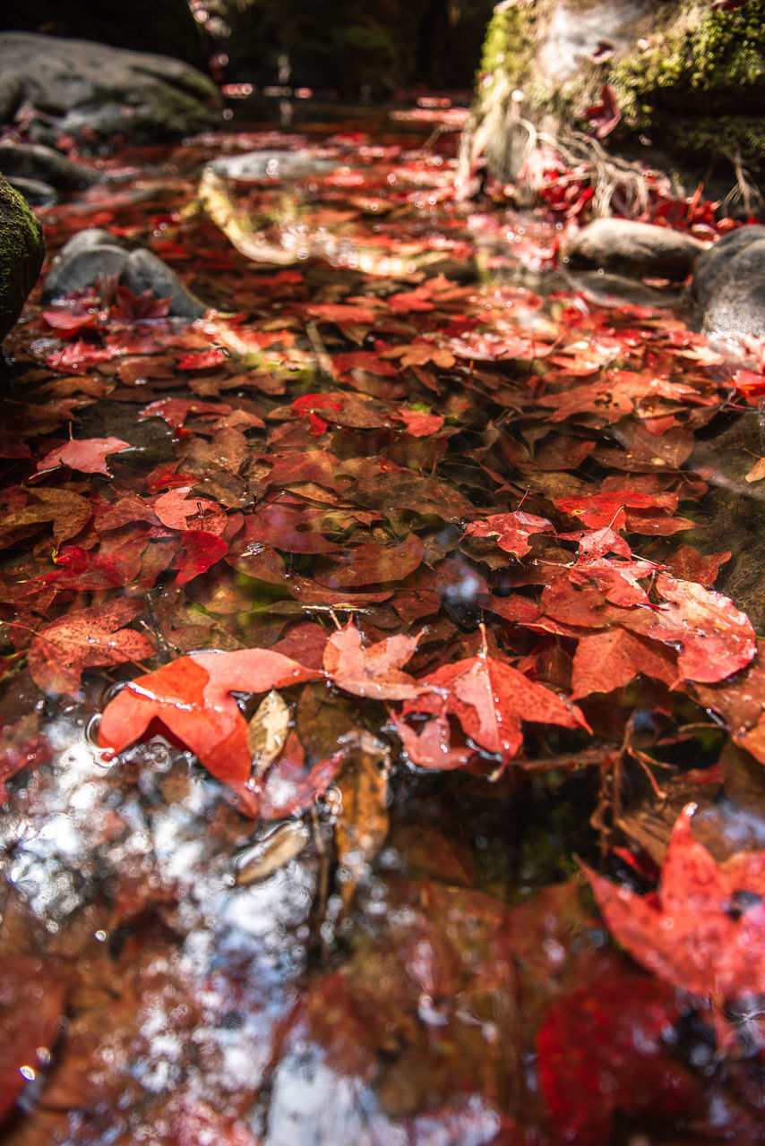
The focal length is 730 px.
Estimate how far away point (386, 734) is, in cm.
33.5
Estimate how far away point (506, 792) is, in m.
0.319
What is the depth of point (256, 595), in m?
0.395
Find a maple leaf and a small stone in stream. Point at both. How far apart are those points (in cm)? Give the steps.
Maple leaf: pixel (201, 706), depth ≈ 33.2 cm
Small stone in stream: pixel (119, 265), depth ≈ 71.9 cm
Gap across the image ≈ 40.4 cm
Depth gap = 71.9 - 33.2 = 38.7 cm
Distance = √(gap across the image² + depth gap²) = √(40.4² + 38.7²) = 55.9 cm
